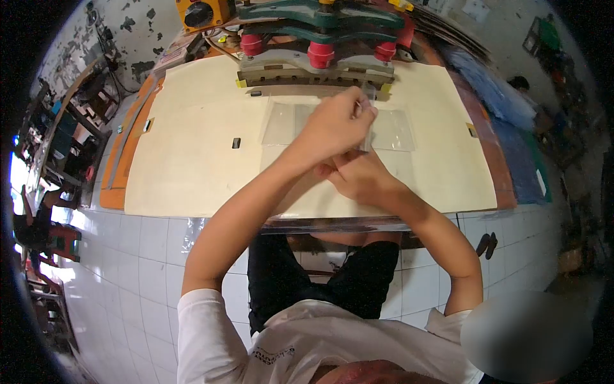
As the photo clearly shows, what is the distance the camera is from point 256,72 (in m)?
0.293

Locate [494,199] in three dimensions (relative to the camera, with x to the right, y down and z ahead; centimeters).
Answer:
(45.6, 0.6, 35.1)

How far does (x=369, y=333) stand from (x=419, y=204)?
25.0 centimetres

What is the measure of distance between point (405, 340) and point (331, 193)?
0.924 feet

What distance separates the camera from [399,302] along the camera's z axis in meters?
1.120

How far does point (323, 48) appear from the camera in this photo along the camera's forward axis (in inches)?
8.86

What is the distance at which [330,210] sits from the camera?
321 millimetres

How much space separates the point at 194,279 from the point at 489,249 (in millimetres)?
1999

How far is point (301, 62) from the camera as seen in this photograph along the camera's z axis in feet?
0.867

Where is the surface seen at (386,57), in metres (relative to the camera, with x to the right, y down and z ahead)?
(0.122, -0.243, 0.264)

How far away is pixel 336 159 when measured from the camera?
0.317 m

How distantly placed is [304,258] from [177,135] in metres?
0.940

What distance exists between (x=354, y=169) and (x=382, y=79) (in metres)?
0.187

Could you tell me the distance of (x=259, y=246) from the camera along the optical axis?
0.602m

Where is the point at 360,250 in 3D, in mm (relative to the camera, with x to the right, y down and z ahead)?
(149, 174, 623)

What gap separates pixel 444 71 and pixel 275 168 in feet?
2.068

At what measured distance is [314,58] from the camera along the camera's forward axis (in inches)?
9.33

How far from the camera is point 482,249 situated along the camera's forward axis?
3.899ft
